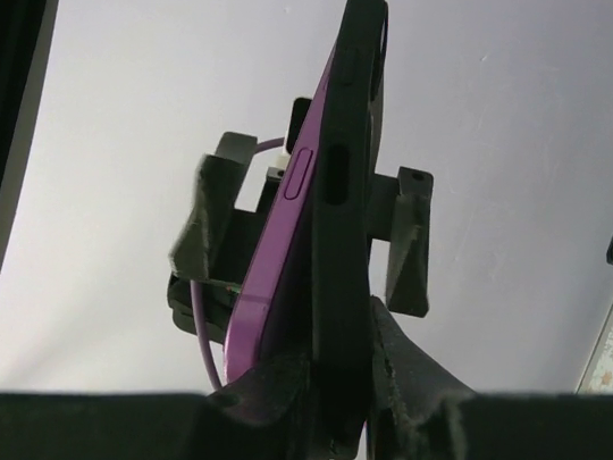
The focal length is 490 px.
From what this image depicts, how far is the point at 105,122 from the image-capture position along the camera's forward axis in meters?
0.806

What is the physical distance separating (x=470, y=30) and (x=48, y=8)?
220.9 cm

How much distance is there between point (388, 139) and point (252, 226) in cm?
51.1

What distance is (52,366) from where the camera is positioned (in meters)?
0.860

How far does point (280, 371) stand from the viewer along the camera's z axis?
0.286ft

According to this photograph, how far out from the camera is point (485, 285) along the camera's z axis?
75.3 cm

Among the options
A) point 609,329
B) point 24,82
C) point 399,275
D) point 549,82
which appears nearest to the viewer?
point 399,275

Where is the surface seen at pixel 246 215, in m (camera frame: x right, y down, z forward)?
(-0.034, -0.008, 0.290)

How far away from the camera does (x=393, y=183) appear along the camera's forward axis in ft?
1.018

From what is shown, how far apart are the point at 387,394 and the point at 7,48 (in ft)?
8.902

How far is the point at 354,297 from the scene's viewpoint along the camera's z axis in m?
0.099

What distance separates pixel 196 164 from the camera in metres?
0.794

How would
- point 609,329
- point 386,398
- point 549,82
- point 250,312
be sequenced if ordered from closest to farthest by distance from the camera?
point 386,398 → point 250,312 → point 609,329 → point 549,82

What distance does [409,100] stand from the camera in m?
0.741

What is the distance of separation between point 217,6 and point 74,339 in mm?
586

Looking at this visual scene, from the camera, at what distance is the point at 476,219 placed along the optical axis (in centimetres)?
74.5

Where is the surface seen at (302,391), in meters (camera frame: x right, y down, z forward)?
(-0.001, 0.026, 0.079)

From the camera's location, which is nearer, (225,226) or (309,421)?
(309,421)

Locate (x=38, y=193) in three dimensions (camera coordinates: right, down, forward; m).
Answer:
(-0.432, -0.058, 0.833)

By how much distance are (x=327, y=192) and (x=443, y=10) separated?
28.07 inches

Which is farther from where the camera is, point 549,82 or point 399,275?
point 549,82

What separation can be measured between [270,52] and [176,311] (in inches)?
19.84
